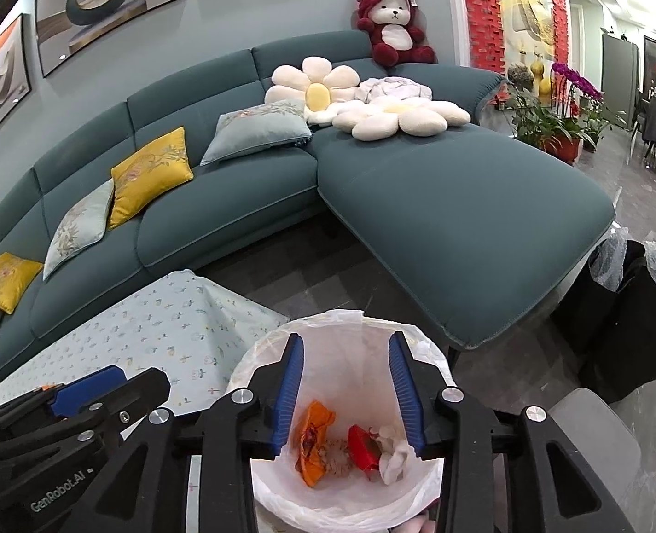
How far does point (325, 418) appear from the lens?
444mm

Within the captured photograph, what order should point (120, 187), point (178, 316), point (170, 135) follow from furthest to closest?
1. point (170, 135)
2. point (120, 187)
3. point (178, 316)

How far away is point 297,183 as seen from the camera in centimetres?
94.7

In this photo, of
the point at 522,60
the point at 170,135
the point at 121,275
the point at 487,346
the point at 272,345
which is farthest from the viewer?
the point at 522,60

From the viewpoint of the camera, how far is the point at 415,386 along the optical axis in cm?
8.2

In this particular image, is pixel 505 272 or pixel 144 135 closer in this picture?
pixel 505 272

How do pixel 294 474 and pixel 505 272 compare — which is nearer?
pixel 294 474

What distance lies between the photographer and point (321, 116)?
1183 millimetres

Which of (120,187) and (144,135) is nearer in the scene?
(120,187)

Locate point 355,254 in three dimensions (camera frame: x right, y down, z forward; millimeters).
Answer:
(108, -47, 1141)

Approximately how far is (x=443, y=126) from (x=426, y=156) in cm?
16.4

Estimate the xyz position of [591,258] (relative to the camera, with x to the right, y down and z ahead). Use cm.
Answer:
(73.4, -2.8, 54.6)

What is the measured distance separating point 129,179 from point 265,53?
0.945 metres

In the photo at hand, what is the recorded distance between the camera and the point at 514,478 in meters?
0.049

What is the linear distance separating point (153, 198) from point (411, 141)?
976 millimetres

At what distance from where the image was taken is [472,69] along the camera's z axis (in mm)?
1050

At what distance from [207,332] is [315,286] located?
66.2 cm

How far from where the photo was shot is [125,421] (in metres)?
0.086

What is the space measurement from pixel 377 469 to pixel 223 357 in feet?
0.983

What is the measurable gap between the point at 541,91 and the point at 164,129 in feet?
8.619

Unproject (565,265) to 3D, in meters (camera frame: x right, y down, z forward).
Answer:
(0.530, -0.006, 0.477)

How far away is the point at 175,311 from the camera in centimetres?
45.2

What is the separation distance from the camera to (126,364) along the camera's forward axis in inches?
15.03
